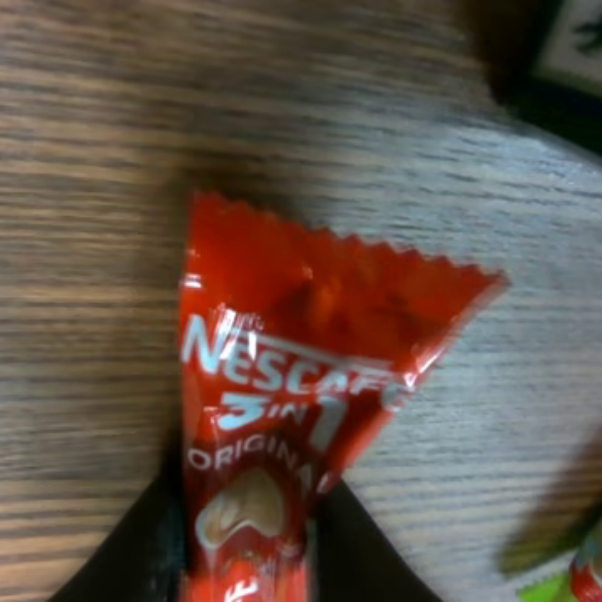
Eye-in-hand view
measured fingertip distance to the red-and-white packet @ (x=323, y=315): 4.7 centimetres
